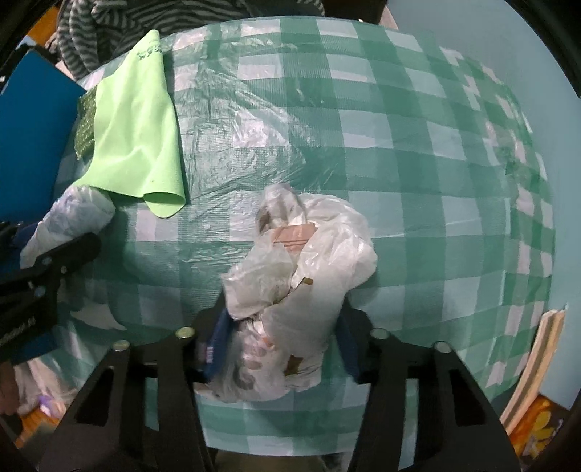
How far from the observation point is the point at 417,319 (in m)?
0.120

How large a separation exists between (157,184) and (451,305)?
0.214 meters

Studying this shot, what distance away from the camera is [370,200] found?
126 mm

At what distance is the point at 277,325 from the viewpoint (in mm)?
87

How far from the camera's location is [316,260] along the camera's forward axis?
0.095 m

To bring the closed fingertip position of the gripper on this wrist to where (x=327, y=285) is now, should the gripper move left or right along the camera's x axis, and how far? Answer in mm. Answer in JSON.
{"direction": "right", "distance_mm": 18}

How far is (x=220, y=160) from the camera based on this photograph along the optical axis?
13.1 centimetres

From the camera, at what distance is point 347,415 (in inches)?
4.62

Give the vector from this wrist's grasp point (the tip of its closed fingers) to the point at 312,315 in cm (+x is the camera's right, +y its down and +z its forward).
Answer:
(1.2, -0.2, -4.0)

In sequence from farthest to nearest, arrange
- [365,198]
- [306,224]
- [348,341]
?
[365,198]
[306,224]
[348,341]

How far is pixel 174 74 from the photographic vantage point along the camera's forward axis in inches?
5.40

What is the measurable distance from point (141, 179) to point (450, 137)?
23.1cm

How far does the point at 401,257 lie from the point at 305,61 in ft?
0.513

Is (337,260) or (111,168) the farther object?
(111,168)

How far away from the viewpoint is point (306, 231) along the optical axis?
4.05 inches

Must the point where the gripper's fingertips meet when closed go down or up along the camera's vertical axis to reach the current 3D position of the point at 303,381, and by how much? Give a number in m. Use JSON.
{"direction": "down", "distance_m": 0.036}

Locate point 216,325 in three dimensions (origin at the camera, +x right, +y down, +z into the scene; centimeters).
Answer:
(-2.6, 3.6, 8.2)

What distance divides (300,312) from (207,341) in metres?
0.039

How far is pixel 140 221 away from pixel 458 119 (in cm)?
26.0

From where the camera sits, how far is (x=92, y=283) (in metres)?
0.131

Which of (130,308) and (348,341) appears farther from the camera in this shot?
(130,308)

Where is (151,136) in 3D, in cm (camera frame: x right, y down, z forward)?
(-9.3, -7.1, 13.1)

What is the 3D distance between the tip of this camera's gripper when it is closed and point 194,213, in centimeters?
7.3

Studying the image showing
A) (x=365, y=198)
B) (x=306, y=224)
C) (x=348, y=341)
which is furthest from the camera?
(x=365, y=198)

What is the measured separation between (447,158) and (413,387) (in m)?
0.171

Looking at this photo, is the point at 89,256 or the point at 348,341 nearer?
the point at 348,341

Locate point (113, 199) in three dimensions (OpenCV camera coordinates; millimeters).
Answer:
(-127, -27, 133)
